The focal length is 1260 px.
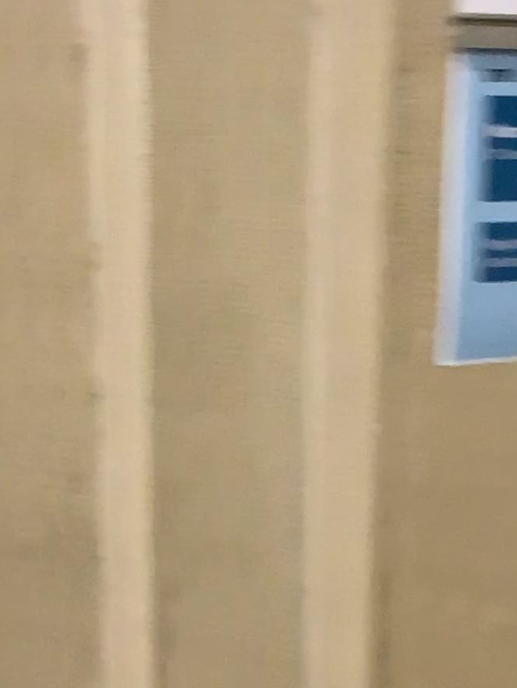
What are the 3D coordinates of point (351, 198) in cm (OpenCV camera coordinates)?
(9, -14, 121)

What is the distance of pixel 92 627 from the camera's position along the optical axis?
4.84 ft

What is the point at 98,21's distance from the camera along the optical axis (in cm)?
130

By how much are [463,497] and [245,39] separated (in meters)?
0.49

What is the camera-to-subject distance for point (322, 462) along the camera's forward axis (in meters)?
1.29

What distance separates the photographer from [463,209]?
1.16 m

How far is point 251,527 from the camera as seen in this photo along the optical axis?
4.30 feet

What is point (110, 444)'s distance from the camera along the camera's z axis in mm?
1405

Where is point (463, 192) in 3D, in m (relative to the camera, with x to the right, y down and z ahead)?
(0.19, -0.14, 1.15)

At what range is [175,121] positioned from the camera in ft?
4.04

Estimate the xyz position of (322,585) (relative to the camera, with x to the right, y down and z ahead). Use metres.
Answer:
(0.07, 0.26, 1.32)

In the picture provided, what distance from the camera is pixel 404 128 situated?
3.72ft

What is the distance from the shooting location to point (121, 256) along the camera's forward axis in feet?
4.35
